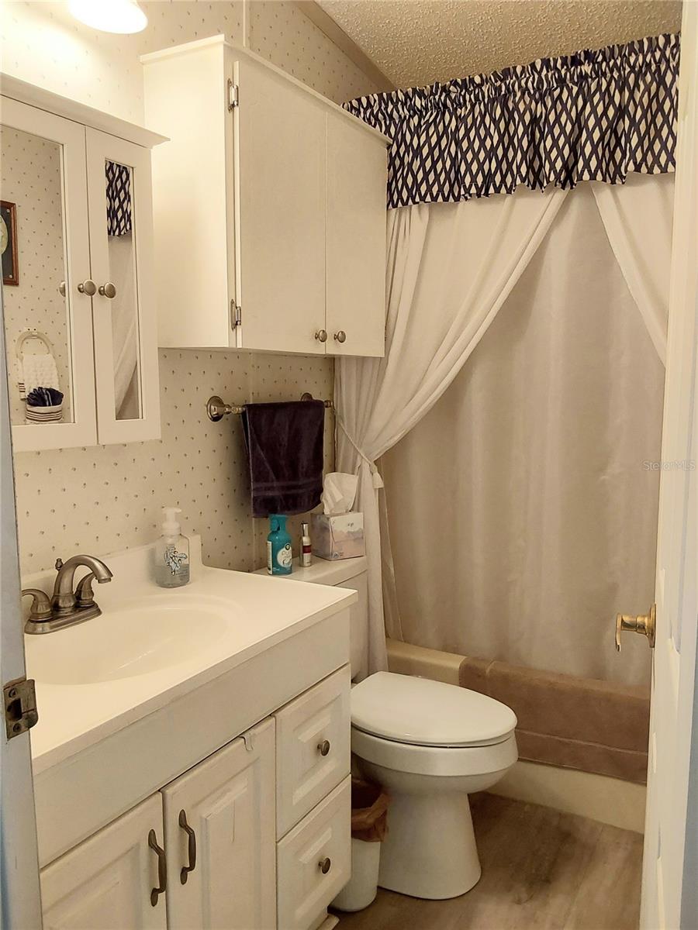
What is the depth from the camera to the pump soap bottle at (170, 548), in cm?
176.3
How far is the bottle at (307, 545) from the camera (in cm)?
218.2
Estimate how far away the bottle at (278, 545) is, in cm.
210.1
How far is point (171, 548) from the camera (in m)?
1.737
